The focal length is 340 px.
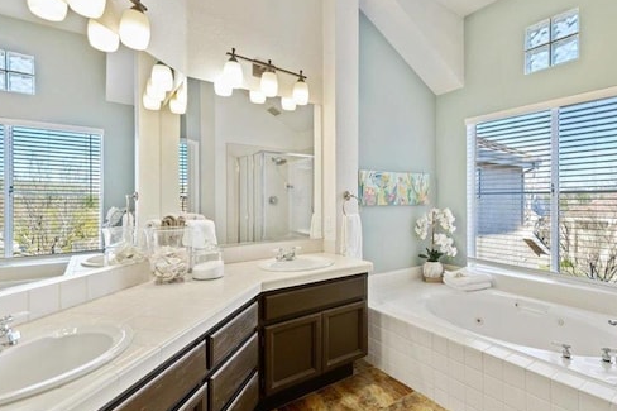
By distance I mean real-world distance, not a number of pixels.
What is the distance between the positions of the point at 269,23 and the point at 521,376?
2.90 m

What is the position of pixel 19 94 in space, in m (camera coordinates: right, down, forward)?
(-1.03, -0.40, 1.35)

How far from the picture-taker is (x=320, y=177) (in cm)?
288

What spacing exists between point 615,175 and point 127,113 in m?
3.18

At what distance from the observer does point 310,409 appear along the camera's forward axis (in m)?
2.07

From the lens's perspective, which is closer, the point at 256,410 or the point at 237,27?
the point at 256,410

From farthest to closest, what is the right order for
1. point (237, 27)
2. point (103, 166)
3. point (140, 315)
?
point (237, 27), point (103, 166), point (140, 315)

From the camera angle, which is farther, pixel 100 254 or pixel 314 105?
pixel 314 105

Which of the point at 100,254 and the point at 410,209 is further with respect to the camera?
the point at 410,209

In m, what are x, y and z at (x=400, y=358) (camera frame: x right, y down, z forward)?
(0.66, 1.08, 2.30)

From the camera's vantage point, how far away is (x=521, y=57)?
9.26 feet

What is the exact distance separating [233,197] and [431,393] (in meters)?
1.86

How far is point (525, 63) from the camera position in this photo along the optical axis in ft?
9.17

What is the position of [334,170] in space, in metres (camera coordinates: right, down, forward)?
(0.23, -0.29, 2.79)

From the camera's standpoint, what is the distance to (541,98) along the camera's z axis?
2660 mm

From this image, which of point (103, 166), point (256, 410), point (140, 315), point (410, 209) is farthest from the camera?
point (410, 209)

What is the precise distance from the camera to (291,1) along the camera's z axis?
9.25ft

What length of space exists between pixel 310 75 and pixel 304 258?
1542mm

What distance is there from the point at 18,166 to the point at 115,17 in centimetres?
94

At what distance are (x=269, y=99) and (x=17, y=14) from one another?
1552mm

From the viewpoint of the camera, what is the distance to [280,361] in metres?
1.97

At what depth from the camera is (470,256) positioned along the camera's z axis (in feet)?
10.6

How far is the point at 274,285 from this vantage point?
6.37ft
